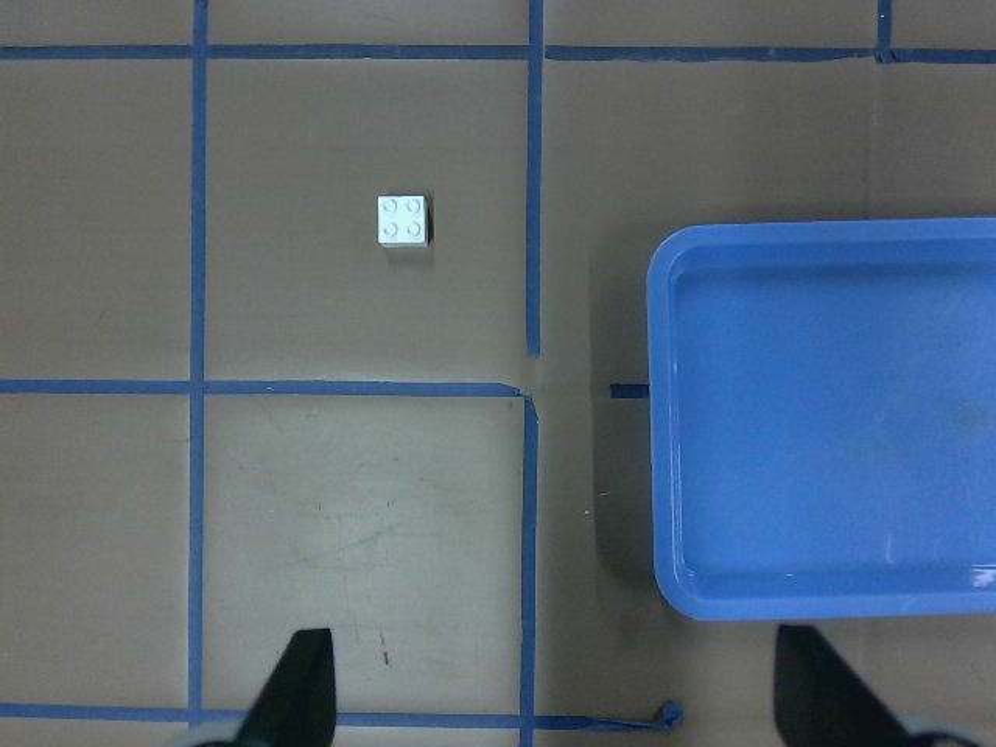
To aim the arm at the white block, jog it 83 mm to the left and 134 mm up.
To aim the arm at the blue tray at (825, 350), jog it 215 mm to the right and 38 mm up.
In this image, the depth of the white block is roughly 504 mm.
